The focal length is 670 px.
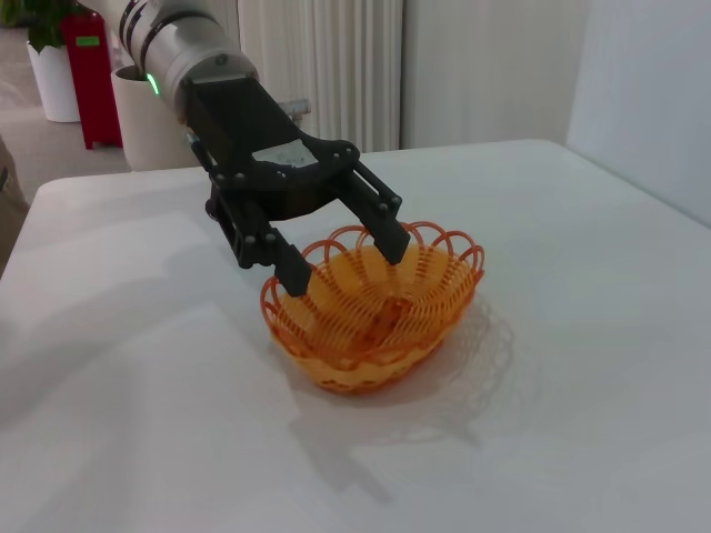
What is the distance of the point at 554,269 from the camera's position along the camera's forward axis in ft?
1.714

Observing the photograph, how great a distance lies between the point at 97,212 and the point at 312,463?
1.260 feet

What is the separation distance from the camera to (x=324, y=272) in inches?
18.42

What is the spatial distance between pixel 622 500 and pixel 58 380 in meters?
0.312

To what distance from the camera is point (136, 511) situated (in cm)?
31.1

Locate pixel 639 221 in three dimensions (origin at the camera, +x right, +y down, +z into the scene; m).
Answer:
(0.248, -0.042, 0.609)

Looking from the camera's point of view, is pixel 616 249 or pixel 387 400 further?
pixel 616 249

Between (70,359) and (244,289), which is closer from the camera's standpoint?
(70,359)

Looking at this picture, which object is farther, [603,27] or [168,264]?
[603,27]

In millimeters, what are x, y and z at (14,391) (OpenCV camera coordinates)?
(-198, 71, 387)

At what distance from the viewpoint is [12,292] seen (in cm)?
48.7

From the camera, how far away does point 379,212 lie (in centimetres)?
37.9

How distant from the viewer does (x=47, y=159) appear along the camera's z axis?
8.520 feet

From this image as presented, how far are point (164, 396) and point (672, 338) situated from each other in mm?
318

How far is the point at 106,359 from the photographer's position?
41.6 cm

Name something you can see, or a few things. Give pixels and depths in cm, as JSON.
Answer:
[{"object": "white plant pot", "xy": [53, 81], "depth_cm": 285.5}, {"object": "beige floor", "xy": [44, 144], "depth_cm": 277.2}, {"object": "white ribbed radiator", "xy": [322, 67], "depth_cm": 169.4}]

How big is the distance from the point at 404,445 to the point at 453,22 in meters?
1.287

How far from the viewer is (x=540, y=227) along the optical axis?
59.5 centimetres
